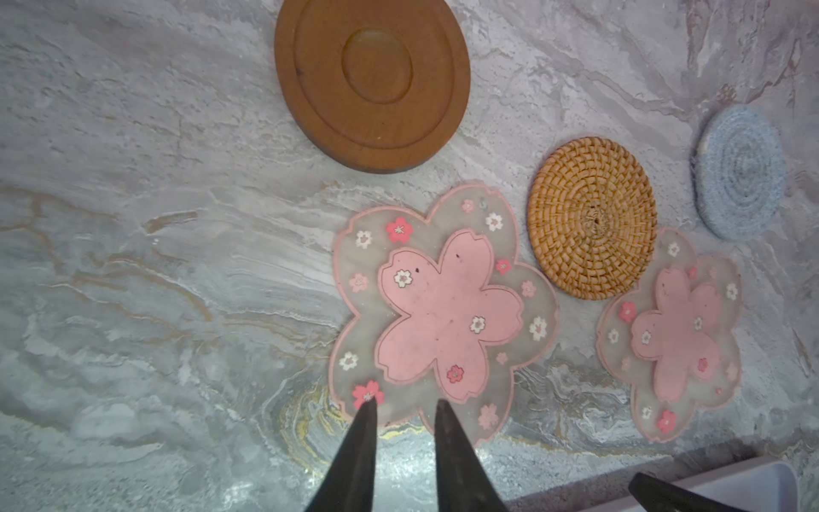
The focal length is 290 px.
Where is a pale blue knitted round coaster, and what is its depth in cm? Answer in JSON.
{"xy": [740, 158], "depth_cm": 24.1}
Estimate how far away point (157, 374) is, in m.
0.141
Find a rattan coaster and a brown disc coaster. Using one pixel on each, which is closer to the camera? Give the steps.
Rattan coaster: at (593, 210), depth ≈ 20.3 cm
Brown disc coaster: at (371, 61), depth ≈ 16.4 cm
Compare the depths: 16.4 < 20.3
Closer: brown disc coaster
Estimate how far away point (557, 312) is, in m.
0.200
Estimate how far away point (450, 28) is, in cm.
17.2
